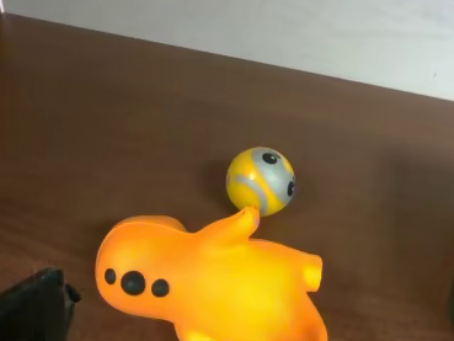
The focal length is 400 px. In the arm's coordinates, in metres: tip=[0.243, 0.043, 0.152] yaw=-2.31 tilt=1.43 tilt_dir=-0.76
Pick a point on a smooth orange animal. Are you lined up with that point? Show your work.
Smooth orange animal: at (217, 281)
Going straight down, the gripper lands: below the image
Offset right in the image ≈ -0.011 m
Offset up in the image ≈ 0.077 m
Image right, in the arm's axes = (cos(yaw), sin(yaw)) = (cos(-2.31), sin(-2.31)) = (-0.674, -0.739)
Image up, in the arm's axes = (-sin(yaw), cos(yaw)) = (0.739, -0.674)
Move = offset right × image right + offset up × image up = -0.011 × (-0.674, -0.739) + 0.077 × (0.739, -0.674) = (0.064, -0.044) m
New position = tip + move = (0.243, 0.043) + (0.064, -0.044) = (0.307, -0.001) m
Length of the move = √(0.064² + (-0.044)²) = 0.078 m
Lined up (within 0.02 m)? 0.078 ≥ 0.02, so no
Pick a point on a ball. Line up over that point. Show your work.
Ball: at (260, 175)
Going straight down, the gripper lands: below the image
Offset right in the image ≈ 0.013 m
Offset up in the image ≈ 0.182 m
Image right, in the arm's axes = (cos(yaw), sin(yaw)) = (cos(-2.31), sin(-2.31)) = (-0.674, -0.739)
Image up, in the arm's axes = (-sin(yaw), cos(yaw)) = (0.739, -0.674)
Move = offset right × image right + offset up × image up = 0.013 × (-0.674, -0.739) + 0.182 × (0.739, -0.674) = (0.126, -0.132) m
New position = tip + move = (0.243, 0.043) + (0.126, -0.132) = (0.369, -0.089) m
Length of the move = √(0.126² + (-0.132)²) = 0.182 m
Lined up already (within 0.02 m)? 0.182 ≥ 0.02, so no
